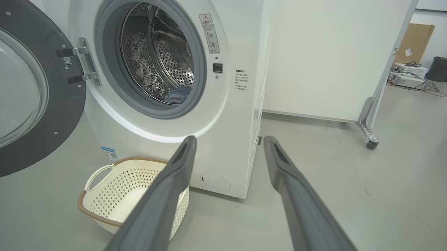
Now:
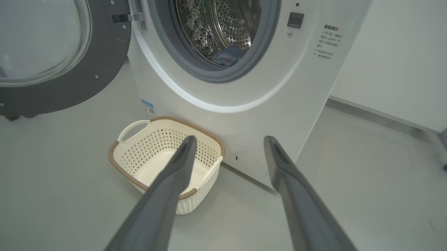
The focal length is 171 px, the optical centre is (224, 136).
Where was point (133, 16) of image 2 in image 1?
[87, 76]
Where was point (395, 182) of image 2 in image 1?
[334, 167]
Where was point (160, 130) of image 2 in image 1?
[126, 171]
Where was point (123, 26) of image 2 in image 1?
[78, 85]
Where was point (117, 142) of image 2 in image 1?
[84, 191]
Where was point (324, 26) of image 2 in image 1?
[236, 70]
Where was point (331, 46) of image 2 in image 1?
[244, 82]
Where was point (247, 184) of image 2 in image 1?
[218, 201]
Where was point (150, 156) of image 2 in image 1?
[119, 198]
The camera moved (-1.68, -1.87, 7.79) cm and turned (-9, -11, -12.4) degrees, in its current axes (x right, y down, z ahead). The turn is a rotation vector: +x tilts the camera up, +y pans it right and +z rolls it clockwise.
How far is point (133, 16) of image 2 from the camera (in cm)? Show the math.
In image 1: (87, 76)
Lens distortion: small
Without the rotation = (87, 76) rotated by (9, 11, 12.4) degrees = (143, 29)
Disparity in y = 29 - 16 = 13 px
Pixels from centre = 29 - 136 = -107 px
Depth = (focal length * move down - pixels from centre * move ahead) / disparity = (171 * (-1.87) - (-107) * 7.79) / 13 = (-319.77 - (-833.53)) / 13 = 513.76 / 13 = 39.5 cm
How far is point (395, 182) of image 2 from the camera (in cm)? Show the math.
In image 1: (334, 167)
Lens distortion: too large to triangulate
Depth: about 55.1 cm
